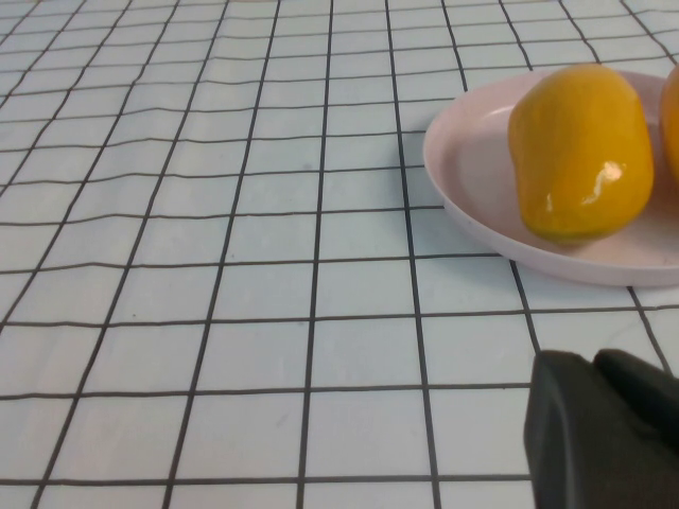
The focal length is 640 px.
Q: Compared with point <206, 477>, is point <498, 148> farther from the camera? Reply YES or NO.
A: YES
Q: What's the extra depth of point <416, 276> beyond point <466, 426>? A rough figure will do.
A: Roughly 6 centimetres.
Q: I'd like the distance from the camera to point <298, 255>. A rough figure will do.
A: 33 centimetres from the camera.
